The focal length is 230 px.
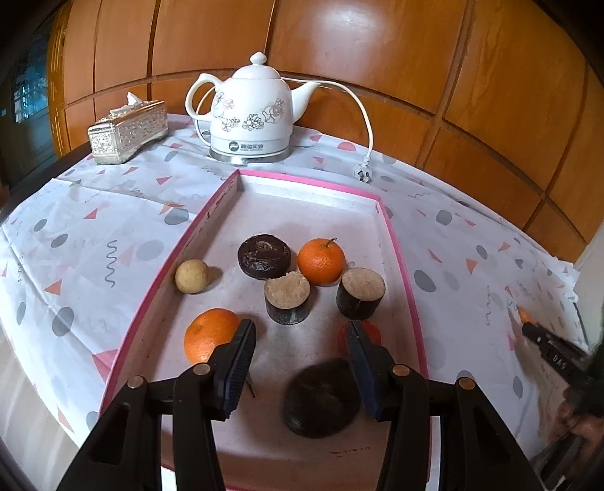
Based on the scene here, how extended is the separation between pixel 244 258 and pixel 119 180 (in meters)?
0.32

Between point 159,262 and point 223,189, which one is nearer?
point 159,262

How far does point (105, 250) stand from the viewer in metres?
0.19

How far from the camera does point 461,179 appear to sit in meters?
0.42

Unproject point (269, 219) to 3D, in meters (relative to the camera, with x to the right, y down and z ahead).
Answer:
(-0.034, -0.049, 0.252)

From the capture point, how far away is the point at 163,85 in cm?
42.5

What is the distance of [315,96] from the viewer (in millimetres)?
399

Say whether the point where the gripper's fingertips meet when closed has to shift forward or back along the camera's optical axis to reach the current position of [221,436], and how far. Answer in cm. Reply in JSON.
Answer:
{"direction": "back", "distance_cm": 2.7}

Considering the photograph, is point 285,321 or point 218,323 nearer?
point 218,323

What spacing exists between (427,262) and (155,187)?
0.39m

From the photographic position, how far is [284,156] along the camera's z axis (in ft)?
1.29

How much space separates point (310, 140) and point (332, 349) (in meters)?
0.41

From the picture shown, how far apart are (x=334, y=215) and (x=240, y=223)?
11.3cm

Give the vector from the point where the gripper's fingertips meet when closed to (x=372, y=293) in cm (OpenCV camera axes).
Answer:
(5.4, -1.2, 3.6)

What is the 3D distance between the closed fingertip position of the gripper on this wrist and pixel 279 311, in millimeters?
27

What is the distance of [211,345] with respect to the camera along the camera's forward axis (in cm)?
11.3

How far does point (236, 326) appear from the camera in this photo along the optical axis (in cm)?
12.5

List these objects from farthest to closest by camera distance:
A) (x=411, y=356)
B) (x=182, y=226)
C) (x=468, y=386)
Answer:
1. (x=182, y=226)
2. (x=411, y=356)
3. (x=468, y=386)

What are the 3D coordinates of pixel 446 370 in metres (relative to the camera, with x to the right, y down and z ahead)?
(0.129, 0.094, 0.158)

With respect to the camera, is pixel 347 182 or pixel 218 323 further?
pixel 347 182

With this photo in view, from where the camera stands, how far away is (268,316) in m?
0.17

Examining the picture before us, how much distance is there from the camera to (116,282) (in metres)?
0.16

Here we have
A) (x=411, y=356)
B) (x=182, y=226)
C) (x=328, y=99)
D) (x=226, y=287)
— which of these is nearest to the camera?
(x=411, y=356)

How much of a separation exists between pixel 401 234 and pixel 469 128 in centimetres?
34.7

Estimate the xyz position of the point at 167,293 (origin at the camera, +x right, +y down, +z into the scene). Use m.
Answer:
(-0.100, 0.023, 0.154)

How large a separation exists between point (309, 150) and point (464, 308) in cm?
39.0

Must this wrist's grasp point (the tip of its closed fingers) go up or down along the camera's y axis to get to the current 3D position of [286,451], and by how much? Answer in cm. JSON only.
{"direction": "down", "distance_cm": 7.7}
